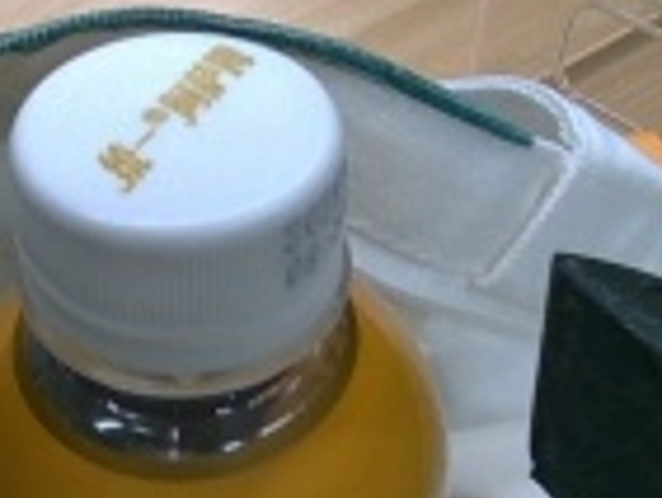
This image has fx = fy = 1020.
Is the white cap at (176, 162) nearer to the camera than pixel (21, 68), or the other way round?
The white cap at (176, 162).
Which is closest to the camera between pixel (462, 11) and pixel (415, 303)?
Pixel (415, 303).
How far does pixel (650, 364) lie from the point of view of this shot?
3.4 in.
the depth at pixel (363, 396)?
4.3 in.
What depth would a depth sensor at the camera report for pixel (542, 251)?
6.8 in.
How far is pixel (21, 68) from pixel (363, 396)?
2.3 in.
